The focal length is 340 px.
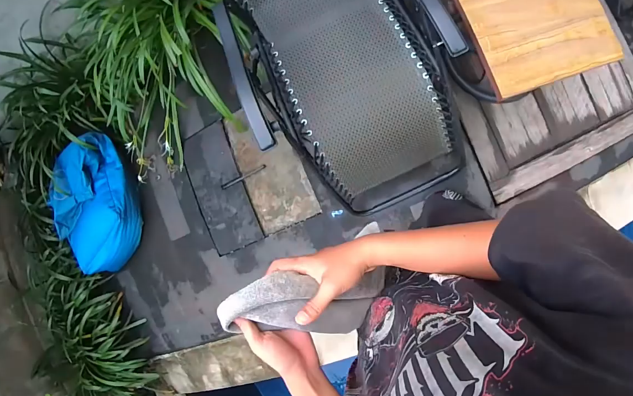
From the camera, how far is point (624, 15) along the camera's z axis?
40.80 inches

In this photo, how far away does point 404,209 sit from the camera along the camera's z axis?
1402mm

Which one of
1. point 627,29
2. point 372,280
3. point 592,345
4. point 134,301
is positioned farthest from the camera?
point 134,301

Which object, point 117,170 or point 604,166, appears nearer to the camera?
point 604,166

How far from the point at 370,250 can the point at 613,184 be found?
1520 millimetres

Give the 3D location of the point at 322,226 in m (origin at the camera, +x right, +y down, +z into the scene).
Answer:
(0.026, 0.122, 1.488)

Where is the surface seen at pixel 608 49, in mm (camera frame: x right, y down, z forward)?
(896, -472, 702)

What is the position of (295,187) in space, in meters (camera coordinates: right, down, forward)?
(-0.099, -0.049, 1.576)

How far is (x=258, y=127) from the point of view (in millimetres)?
929

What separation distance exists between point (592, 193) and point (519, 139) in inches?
17.95

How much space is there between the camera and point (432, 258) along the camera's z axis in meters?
0.38

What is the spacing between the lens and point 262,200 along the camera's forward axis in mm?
1596

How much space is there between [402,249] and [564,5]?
985 millimetres

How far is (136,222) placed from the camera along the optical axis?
1700 millimetres

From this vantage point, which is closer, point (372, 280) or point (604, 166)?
point (372, 280)

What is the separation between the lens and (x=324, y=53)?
3.519ft

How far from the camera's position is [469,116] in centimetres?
129.9

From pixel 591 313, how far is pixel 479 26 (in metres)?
0.93

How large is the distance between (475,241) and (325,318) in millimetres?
227

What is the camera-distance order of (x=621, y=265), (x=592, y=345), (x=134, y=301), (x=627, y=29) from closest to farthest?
(x=592, y=345)
(x=621, y=265)
(x=627, y=29)
(x=134, y=301)

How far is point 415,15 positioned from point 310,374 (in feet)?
3.53

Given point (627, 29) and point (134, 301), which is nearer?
point (627, 29)

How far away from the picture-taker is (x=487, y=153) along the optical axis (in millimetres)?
1297
